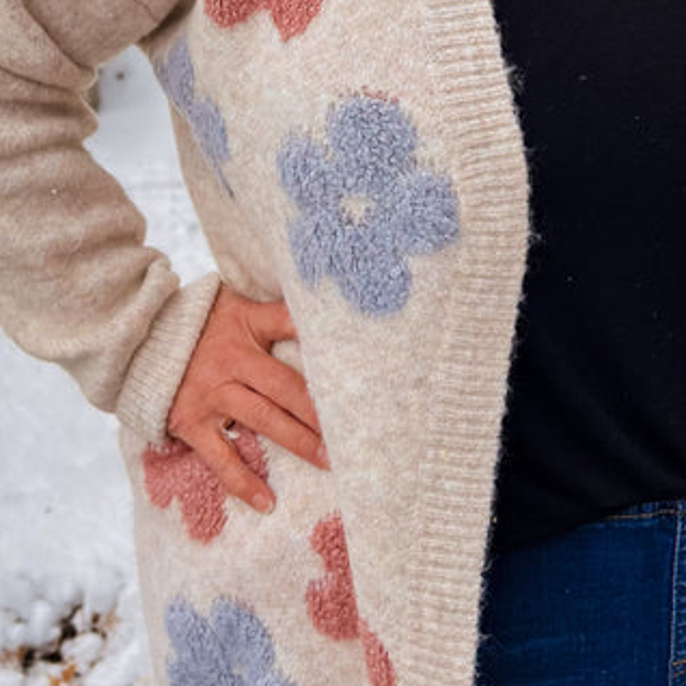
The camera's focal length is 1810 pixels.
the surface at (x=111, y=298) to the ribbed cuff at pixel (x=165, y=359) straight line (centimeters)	5.0
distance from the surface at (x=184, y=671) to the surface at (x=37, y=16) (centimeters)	38.2
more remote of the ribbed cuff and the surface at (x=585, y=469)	ribbed cuff
